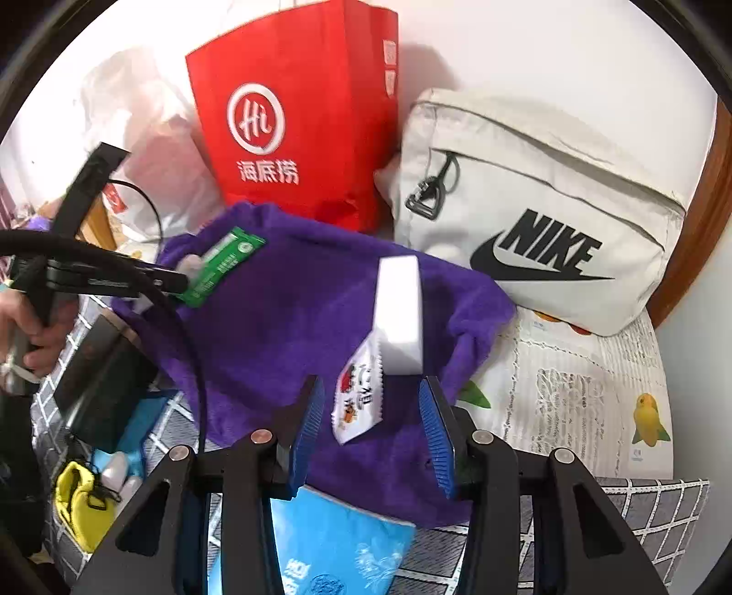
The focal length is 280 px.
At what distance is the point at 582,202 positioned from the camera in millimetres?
181

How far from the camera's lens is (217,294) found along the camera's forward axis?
274mm

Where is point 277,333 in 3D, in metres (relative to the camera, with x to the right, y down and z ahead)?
(-0.084, 0.019, 0.241)

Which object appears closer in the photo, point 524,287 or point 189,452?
point 189,452

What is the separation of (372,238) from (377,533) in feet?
0.82

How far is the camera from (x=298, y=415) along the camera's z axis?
0.09 meters

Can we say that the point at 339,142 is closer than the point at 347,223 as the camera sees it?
Yes

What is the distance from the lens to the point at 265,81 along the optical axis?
0.622 ft

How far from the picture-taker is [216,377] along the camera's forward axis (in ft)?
0.69

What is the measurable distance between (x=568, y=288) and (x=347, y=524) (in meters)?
0.25

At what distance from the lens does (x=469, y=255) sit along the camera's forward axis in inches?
9.43

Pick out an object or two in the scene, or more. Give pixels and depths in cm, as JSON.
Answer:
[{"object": "beige Nike bag", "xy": [540, 215], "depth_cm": 19.6}, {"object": "purple towel", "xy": [284, 311], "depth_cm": 25.6}, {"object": "red paper bag", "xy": [298, 119], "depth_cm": 21.6}, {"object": "blue tissue pack", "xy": [334, 540], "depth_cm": 9.9}, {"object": "green packet", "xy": [220, 266], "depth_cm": 29.6}, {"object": "white sponge block", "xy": [400, 316], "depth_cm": 18.5}]

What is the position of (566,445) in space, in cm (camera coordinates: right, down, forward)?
(15.8, 10.9, 17.0)

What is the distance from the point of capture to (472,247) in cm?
23.3

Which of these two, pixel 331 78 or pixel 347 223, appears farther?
pixel 347 223

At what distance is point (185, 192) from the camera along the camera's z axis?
1.035 feet

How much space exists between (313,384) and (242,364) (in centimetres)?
14.6

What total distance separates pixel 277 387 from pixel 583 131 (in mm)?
386
